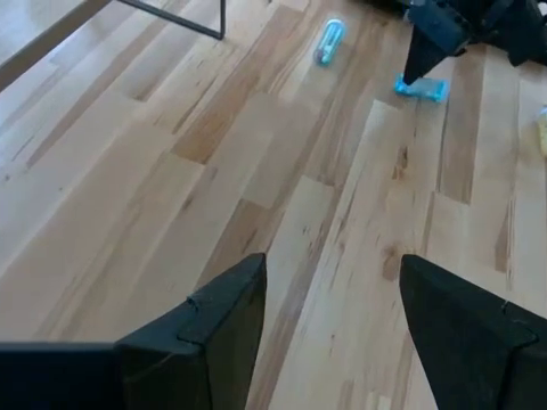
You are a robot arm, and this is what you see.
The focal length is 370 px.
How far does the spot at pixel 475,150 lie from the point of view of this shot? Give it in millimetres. Approximately 410 mm.
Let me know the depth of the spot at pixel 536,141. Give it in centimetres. Approximately 42.9 cm.
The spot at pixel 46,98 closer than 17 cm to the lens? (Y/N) N.
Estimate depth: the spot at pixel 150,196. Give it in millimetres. Approximately 336 mm.
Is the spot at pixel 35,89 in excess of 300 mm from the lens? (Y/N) Y.
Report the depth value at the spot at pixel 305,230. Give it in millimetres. Approximately 335 mm.
